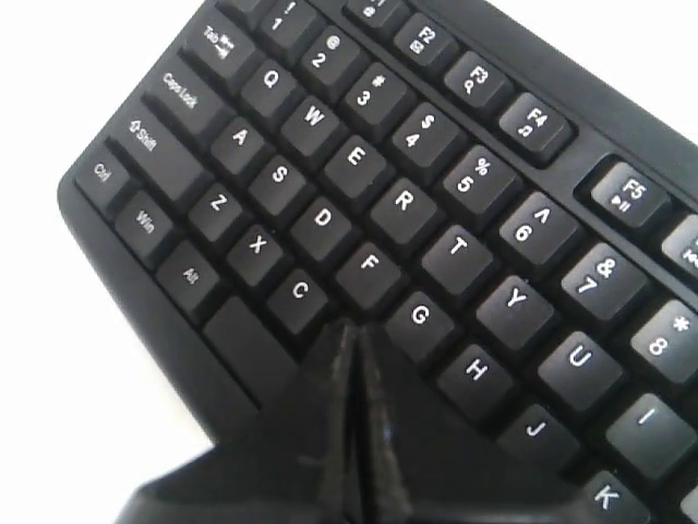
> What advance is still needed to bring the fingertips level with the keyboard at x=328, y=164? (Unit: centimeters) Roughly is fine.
5
